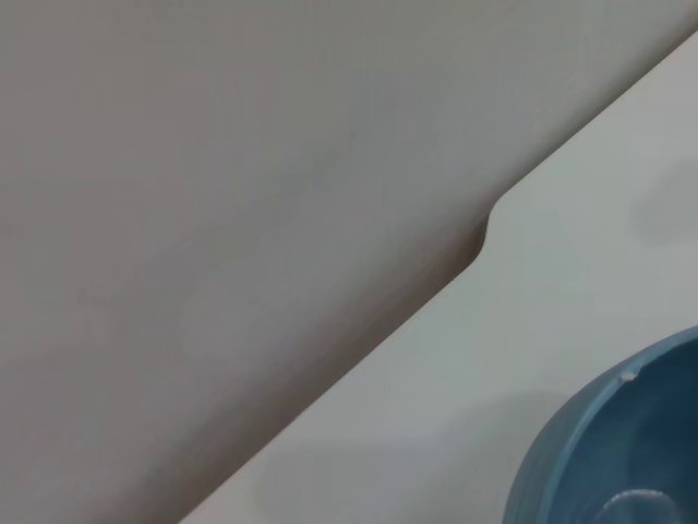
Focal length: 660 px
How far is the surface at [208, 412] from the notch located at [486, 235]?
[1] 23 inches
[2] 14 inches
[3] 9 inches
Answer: [3] 9 inches
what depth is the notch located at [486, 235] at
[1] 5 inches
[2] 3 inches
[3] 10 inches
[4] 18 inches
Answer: [4] 18 inches
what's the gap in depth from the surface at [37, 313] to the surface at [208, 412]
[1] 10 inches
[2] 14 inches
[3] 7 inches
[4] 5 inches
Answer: [4] 5 inches
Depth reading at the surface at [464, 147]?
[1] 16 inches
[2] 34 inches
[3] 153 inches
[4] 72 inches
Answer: [1] 16 inches
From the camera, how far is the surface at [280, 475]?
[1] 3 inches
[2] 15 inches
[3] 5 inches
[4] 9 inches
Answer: [2] 15 inches
